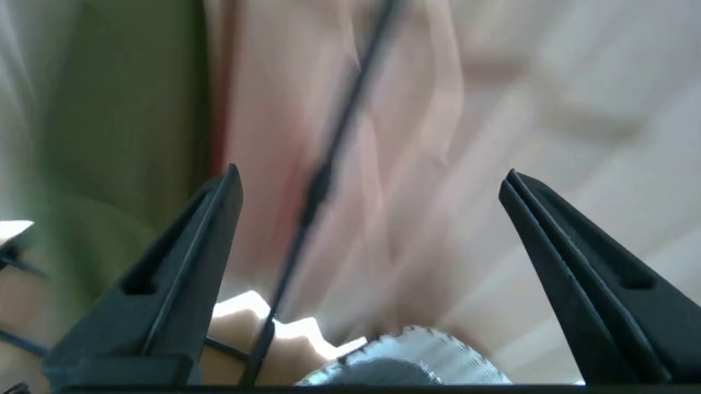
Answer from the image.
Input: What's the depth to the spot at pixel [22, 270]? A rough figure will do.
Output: 91 centimetres.
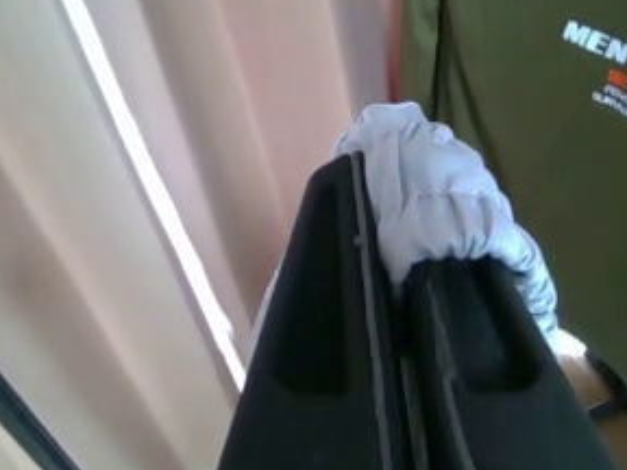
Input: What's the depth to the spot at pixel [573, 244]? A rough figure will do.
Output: 67 centimetres.
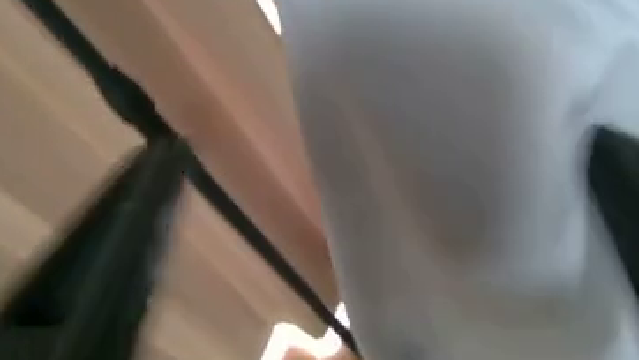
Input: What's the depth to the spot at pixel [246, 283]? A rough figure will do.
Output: 109 centimetres.
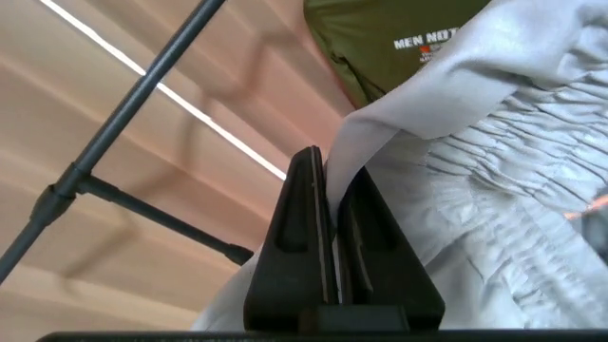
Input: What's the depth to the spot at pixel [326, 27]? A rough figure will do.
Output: 62 centimetres.
